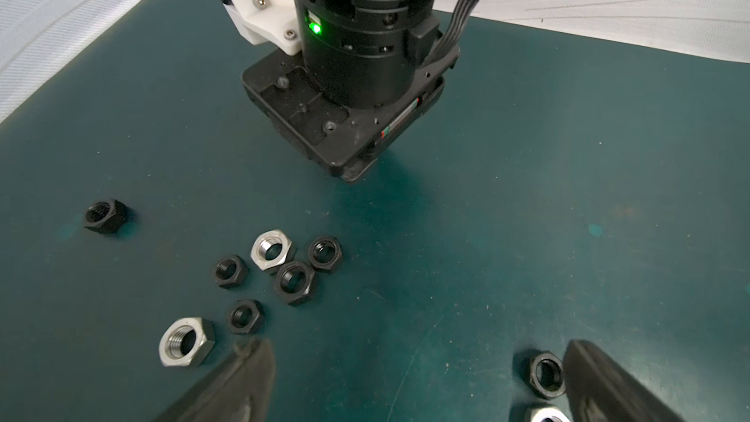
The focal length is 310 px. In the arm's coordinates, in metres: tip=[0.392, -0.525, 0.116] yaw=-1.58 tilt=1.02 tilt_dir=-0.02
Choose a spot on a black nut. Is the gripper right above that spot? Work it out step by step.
Black nut: pixel (107, 213)
Where the gripper would land: (416, 370)
Error right in the image: about -0.210 m
Error up in the image: about 0.088 m
Image right, in the arm's axes = (cos(yaw), sin(yaw)) = (cos(-1.58), sin(-1.58)) = (-0.009, -1.000)
Image up, in the arm's axes = (-sin(yaw), cos(yaw)) = (1.000, -0.009)
Move = error right * image right + error up * image up = -0.210 * (-0.009, -1.000) + 0.088 * (1.000, -0.009) = (0.090, 0.209) m
Target = tip + move = (0.392, -0.525) + (0.090, 0.209) = (0.482, -0.316) m
Length of the move = sqrt(0.090^2 + 0.209^2) = 0.228 m
Lined up (within 0.02 m)? 0.228 >= 0.02, so no
